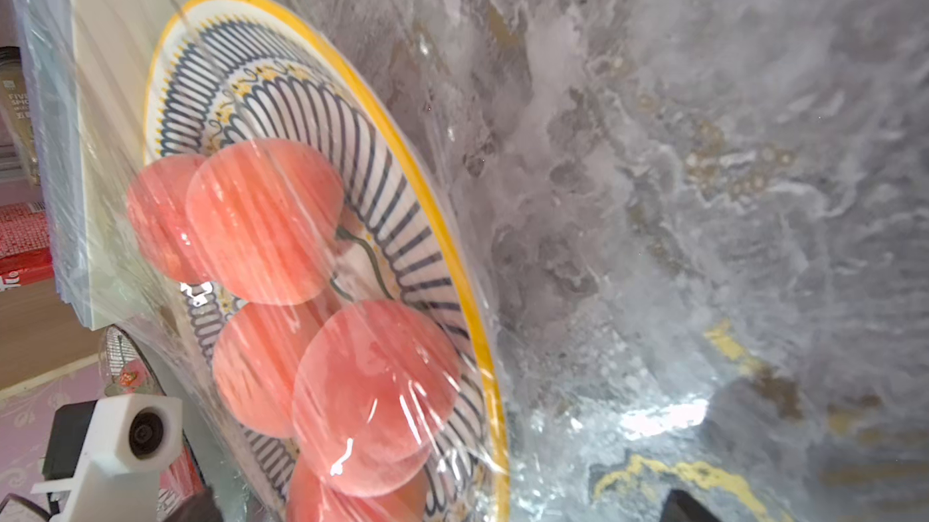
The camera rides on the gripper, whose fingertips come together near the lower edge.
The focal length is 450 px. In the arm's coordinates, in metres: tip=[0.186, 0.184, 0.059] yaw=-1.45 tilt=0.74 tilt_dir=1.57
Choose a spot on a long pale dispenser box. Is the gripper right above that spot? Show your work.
Long pale dispenser box: at (125, 46)
Where the gripper would land: (488, 466)
Gap right in the picture ≈ -0.153 m
Gap up in the picture ≈ 0.090 m
Picture right, in the arm's axes = (cos(yaw), sin(yaw)) = (cos(-1.45), sin(-1.45)) = (0.121, -0.993)
Picture up, in the arm's axes = (-sin(yaw), cos(yaw)) = (0.993, 0.121)
Move = gap right · picture right + gap up · picture up = -0.153 · (0.121, -0.993) + 0.090 · (0.993, 0.121) = (0.071, 0.163) m
New position = tip + move = (0.186, 0.184) + (0.071, 0.163) = (0.257, 0.347) m
Distance to move = √(0.071² + 0.163²) = 0.178 m
Lined up (within 0.02 m)? 0.178 ≥ 0.02, so no
